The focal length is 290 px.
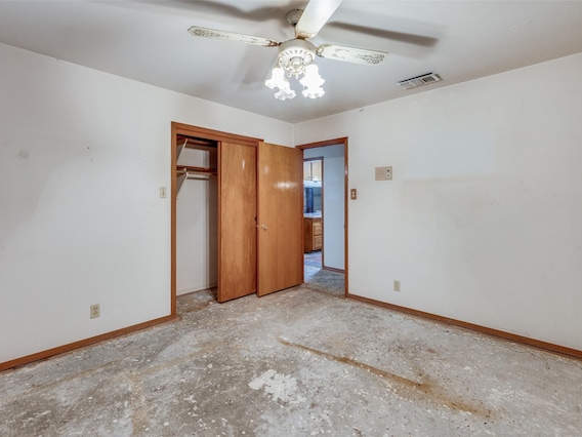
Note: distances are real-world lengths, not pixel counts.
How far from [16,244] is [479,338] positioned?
385cm

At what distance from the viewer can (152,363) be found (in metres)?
2.15

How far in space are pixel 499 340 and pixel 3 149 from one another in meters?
4.25

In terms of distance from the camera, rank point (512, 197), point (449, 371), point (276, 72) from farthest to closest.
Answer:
point (512, 197)
point (449, 371)
point (276, 72)

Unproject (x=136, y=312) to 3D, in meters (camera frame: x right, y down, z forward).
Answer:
(-1.47, 0.89, 2.70)

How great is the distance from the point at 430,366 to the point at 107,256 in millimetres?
2793

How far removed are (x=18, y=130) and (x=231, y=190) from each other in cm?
192

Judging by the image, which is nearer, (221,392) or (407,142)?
(221,392)

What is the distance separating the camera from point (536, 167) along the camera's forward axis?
2.44 metres

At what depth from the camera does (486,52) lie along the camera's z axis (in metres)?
2.21

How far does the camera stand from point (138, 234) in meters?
2.70

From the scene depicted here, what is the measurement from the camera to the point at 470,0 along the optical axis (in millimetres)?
1635

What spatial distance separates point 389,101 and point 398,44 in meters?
1.21

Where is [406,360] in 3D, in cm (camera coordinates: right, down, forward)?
(89, 109, 223)

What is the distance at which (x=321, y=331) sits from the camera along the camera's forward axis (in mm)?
2703

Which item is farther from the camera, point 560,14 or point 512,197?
point 512,197

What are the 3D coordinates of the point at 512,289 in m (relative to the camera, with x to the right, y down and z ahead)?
(1.95, 0.63, 2.56)

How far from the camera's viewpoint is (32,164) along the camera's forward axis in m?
2.15

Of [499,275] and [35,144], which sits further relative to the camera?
[499,275]

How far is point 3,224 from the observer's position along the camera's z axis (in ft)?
6.68

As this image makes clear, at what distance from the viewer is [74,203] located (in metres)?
2.33

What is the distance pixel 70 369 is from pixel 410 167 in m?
3.51

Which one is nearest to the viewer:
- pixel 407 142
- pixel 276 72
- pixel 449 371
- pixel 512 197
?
pixel 276 72
